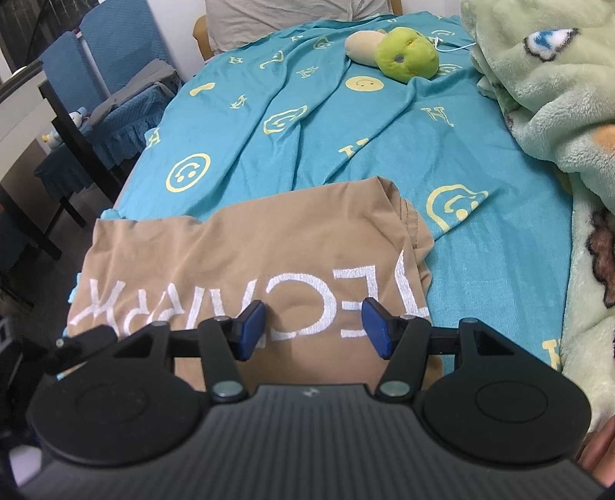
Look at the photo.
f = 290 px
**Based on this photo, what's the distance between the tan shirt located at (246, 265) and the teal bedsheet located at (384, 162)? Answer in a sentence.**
A string stretched from the tan shirt located at (246, 265) to the teal bedsheet located at (384, 162) would measure 8.0 inches.

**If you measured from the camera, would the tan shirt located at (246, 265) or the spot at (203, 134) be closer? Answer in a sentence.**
Of the tan shirt located at (246, 265) and the spot at (203, 134), the camera is closer to the tan shirt located at (246, 265).

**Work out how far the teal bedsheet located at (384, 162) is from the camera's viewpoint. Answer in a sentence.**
The distance from the camera to the teal bedsheet located at (384, 162) is 11.8 inches.

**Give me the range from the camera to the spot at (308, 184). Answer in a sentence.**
The camera sees the spot at (308, 184) at a depth of 11.5 inches.

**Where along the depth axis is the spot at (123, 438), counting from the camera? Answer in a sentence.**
Measured from the camera, the spot at (123, 438) is 1.5 inches away.

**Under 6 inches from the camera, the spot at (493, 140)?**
no

